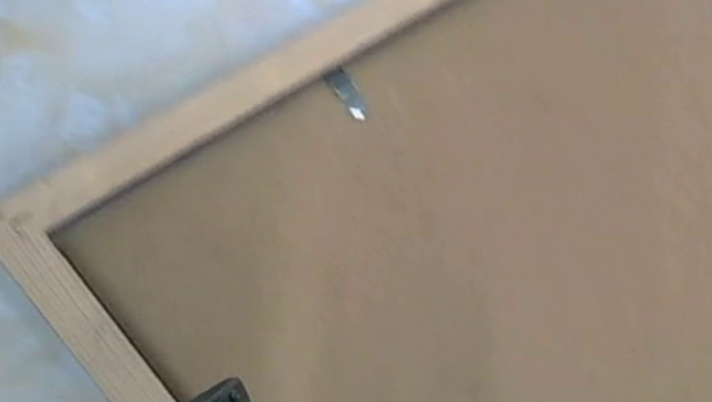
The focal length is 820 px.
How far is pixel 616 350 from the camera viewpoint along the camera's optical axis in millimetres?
308

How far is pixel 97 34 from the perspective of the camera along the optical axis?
301mm

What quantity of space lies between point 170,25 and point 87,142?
5.1 cm

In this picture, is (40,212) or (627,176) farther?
(627,176)

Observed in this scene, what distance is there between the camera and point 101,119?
29.4 cm

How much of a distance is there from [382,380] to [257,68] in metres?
0.120

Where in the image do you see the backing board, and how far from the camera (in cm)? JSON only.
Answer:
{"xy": [586, 278], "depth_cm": 31.4}

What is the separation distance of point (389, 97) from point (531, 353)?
0.111m

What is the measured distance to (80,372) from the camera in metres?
0.270

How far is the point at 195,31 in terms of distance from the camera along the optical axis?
0.309 metres

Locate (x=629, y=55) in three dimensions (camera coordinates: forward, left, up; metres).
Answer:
(0.348, -0.119, 0.063)

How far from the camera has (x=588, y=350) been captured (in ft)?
1.004

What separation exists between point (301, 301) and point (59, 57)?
113mm

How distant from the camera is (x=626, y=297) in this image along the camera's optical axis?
31.5 centimetres

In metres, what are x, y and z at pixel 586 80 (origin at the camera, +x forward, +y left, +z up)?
(0.340, -0.097, 0.051)

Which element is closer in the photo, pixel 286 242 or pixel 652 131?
pixel 286 242

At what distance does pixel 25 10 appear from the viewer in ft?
0.979
